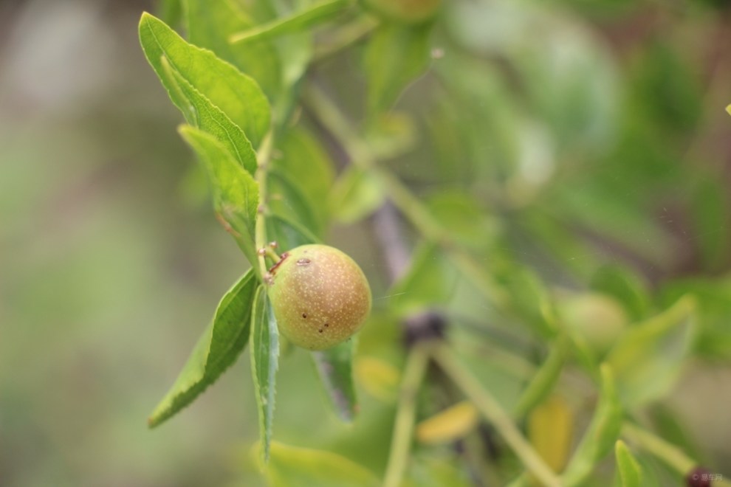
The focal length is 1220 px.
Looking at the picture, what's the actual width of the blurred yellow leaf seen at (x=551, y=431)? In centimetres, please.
1.0 centimetres
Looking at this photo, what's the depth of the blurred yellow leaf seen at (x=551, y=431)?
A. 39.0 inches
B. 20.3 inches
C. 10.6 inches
C
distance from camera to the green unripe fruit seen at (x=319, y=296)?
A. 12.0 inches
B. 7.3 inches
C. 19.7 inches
B
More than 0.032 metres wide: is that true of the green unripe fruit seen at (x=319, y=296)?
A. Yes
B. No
B
